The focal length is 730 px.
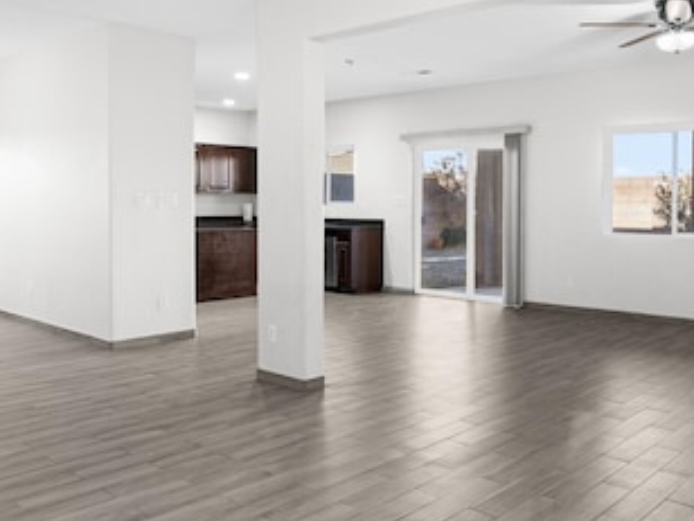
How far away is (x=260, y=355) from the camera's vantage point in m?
5.28

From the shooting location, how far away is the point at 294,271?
491 cm

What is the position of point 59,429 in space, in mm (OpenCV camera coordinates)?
(-1584, 919, 4377)

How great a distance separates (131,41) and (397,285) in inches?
202

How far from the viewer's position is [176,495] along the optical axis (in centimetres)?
339

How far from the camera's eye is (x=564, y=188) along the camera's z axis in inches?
322

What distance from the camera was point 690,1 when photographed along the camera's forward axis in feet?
15.6

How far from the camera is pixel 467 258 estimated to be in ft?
30.6

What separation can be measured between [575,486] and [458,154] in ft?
21.4

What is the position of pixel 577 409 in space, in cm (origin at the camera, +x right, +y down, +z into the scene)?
(143, 90, 447)

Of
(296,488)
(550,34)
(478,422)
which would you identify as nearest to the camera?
(296,488)

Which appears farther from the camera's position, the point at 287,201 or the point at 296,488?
the point at 287,201

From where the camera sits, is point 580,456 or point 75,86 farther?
point 75,86

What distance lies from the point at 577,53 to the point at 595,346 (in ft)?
9.37

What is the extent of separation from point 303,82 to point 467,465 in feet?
8.60

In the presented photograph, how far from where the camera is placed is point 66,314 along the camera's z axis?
7.03 m

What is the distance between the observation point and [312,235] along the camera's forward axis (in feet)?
15.9

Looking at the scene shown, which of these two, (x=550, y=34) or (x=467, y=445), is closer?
(x=467, y=445)

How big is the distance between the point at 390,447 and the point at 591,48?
4.58 meters

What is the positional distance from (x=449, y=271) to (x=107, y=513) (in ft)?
22.6

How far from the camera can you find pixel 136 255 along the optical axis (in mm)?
6443

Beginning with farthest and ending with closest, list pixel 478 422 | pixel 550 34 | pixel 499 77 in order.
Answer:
pixel 499 77 → pixel 550 34 → pixel 478 422

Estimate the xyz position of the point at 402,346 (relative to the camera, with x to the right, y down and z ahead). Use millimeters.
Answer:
(503, 728, 6462)
